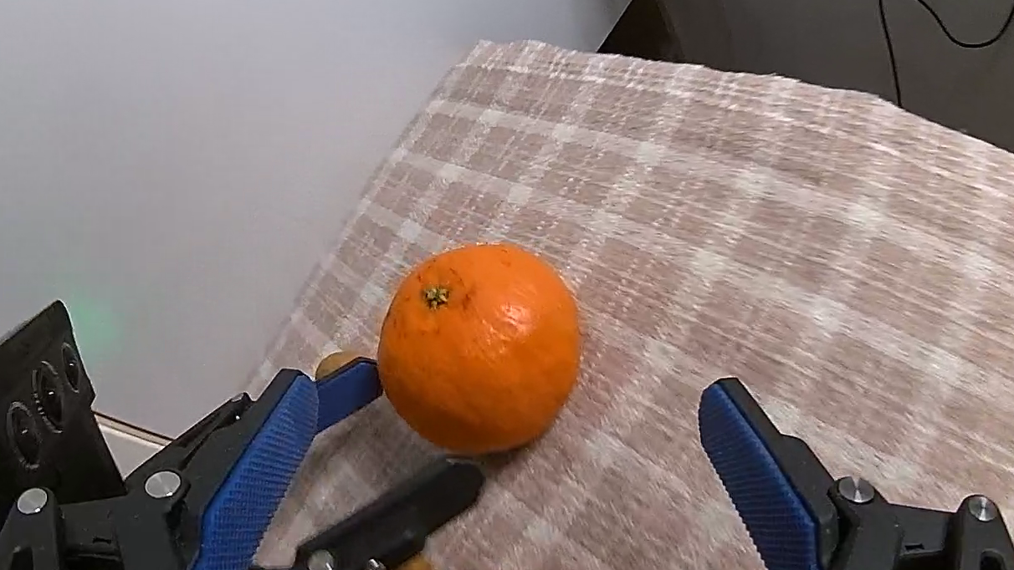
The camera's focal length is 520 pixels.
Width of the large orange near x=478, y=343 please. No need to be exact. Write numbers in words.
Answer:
Seven centimetres
